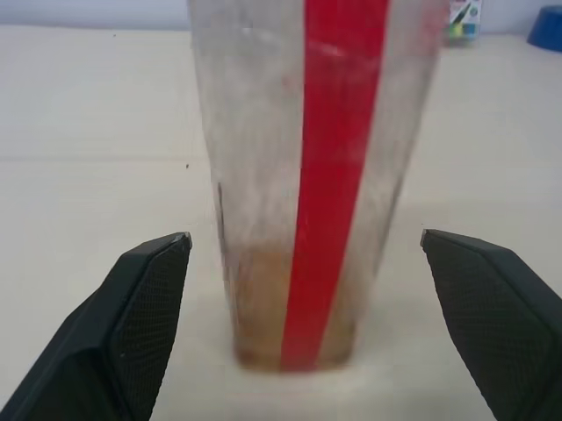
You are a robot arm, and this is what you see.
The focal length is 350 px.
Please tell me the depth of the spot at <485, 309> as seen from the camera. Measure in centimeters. Approx. 7.3 centimeters.
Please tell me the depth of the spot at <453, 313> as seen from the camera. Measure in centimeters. Approx. 8.6 centimeters.
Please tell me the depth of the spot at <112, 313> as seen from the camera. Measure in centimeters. Approx. 6.1 centimeters.
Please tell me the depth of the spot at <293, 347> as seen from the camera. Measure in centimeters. Approx. 12.2 centimeters.
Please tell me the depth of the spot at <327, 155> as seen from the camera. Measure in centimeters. Approx. 7.5 centimeters.
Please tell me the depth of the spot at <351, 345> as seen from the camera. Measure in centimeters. Approx. 13.0 centimeters.
